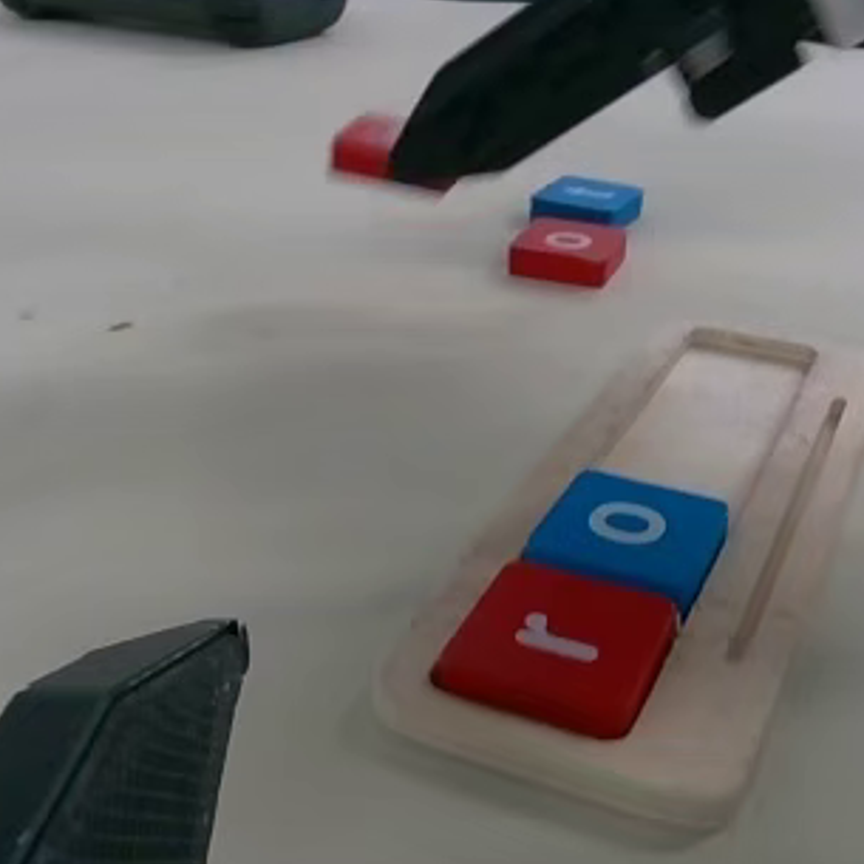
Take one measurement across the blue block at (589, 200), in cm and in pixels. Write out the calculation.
Real size ≈ 3.7 cm
Opposite edges: (533, 193), (642, 207)
Apparent size = √((642 - 533)² + (207 - 193)²) = 110 px
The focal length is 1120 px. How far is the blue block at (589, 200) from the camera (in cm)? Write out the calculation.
Depth = focal length · real size / apparent size = 1120 · 3.7 / 110 = 37.7 cm
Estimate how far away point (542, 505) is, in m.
0.239
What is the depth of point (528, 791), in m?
0.176
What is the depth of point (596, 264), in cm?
34.3
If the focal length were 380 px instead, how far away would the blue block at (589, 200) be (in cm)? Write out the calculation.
Depth = focal length · real size / apparent size = 380 · 3.7 / 110 = 12.8 cm
